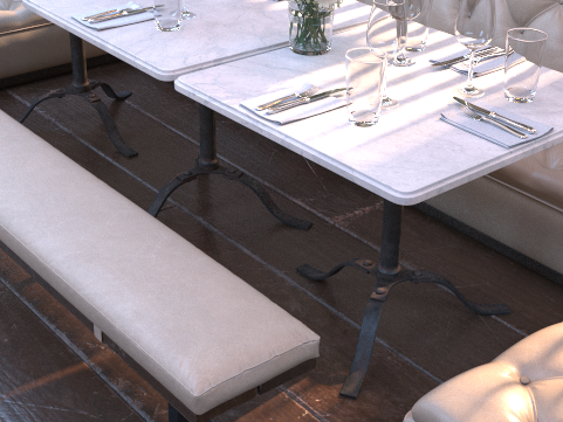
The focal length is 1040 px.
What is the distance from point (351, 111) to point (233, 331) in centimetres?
55

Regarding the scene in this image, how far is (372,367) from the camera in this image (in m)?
2.61

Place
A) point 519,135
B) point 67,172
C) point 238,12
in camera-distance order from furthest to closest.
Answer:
point 238,12 → point 67,172 → point 519,135

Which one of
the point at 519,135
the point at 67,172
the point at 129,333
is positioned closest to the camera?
the point at 129,333

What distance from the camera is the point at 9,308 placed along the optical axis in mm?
2821

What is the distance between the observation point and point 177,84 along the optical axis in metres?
2.49

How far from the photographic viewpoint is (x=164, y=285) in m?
2.19

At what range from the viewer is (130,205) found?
2.52 metres

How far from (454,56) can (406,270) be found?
1.88 ft

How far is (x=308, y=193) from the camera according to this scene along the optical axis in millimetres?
3434

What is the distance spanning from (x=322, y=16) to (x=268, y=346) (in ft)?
3.14

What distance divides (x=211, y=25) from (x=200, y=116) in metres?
0.39

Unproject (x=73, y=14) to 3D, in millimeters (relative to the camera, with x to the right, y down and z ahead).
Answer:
(-591, -558, 2926)

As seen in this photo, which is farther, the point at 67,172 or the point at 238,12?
the point at 238,12

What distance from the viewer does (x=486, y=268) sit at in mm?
3033

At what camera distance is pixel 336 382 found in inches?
100

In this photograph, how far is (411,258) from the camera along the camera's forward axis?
307 cm

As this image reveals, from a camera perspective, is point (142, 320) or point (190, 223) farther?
point (190, 223)

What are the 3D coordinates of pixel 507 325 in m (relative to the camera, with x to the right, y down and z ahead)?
(0.61, 0.31, 2.78)

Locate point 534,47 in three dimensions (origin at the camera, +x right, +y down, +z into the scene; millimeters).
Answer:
(567, -367, 2311)

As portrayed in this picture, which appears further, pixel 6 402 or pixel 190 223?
pixel 190 223

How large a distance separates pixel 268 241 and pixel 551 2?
1.20 m

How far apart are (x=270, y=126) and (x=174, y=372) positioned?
60 cm
